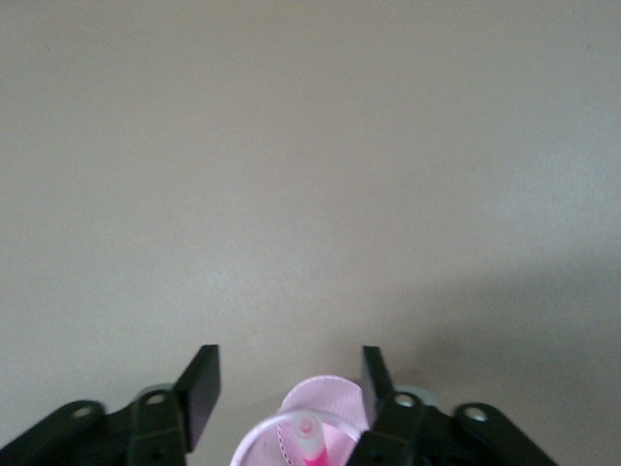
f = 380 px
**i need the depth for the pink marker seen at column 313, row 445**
20.5 cm

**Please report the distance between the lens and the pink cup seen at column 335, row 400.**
25.7 cm

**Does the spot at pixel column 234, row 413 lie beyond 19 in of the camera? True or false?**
false

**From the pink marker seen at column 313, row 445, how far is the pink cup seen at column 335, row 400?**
5.5 cm

